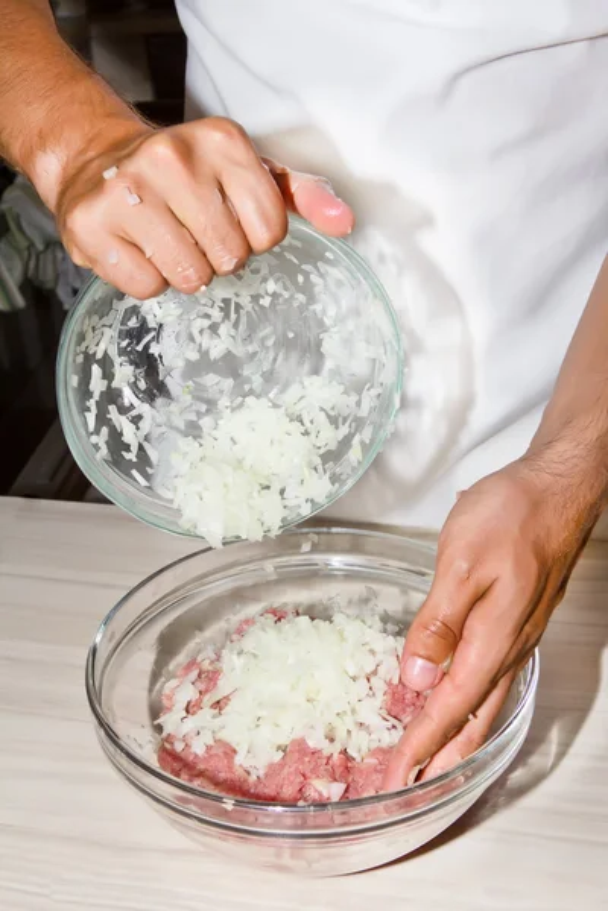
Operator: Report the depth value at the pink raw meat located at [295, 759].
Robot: It's about 78.9cm away.
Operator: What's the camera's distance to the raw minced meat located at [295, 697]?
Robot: The depth is 82.0cm.
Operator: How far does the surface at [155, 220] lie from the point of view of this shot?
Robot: I'd say 72.6cm.
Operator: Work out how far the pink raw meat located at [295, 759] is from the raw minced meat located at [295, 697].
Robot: That's roughly 4.0cm.
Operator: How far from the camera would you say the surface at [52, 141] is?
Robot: That's 82.7cm.
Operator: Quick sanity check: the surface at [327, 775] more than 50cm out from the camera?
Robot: yes
